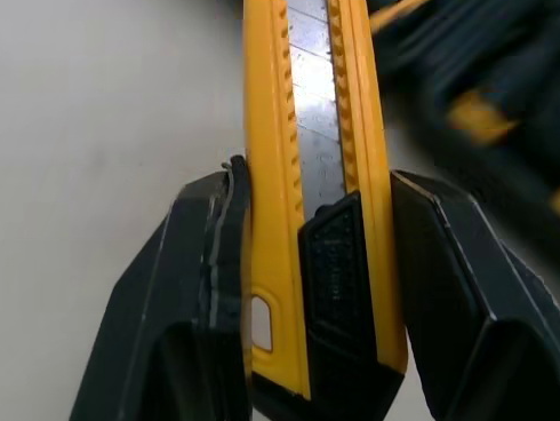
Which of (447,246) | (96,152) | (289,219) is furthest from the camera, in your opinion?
(96,152)

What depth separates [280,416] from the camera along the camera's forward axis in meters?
0.08

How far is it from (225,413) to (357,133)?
60 millimetres

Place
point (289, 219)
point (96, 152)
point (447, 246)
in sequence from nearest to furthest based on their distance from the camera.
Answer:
point (447, 246) < point (289, 219) < point (96, 152)

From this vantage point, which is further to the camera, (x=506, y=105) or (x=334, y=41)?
(x=506, y=105)

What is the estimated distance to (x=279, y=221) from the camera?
0.09 meters

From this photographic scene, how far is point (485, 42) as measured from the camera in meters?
0.19

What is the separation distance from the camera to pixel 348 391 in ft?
0.26

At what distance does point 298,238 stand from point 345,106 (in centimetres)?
3.2

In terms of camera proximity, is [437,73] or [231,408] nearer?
[231,408]

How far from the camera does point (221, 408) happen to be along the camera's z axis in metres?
0.07

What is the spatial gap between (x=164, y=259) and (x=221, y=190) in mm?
23

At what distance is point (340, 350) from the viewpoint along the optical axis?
8.2cm

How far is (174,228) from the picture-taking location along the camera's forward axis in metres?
0.07

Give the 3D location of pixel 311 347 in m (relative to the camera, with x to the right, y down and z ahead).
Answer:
(0.006, 0.025, 0.083)

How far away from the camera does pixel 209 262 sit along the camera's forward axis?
0.06 meters

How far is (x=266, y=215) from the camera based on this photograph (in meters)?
0.09

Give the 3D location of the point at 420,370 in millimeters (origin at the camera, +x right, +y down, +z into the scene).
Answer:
(24, 27, 75)

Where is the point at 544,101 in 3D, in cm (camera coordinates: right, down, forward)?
(10.5, -4.3, 17.6)

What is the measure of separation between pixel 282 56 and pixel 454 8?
0.436ft

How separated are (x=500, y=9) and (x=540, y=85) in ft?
0.14

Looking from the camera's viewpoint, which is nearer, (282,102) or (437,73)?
(282,102)

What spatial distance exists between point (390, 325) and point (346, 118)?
45mm
